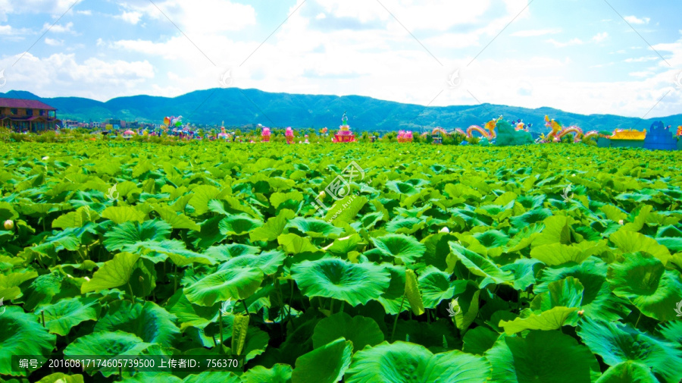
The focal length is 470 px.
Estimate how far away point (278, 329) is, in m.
2.731
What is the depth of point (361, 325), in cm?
214.8
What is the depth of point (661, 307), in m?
2.091
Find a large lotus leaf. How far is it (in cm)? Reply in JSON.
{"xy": [341, 280], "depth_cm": 237.3}
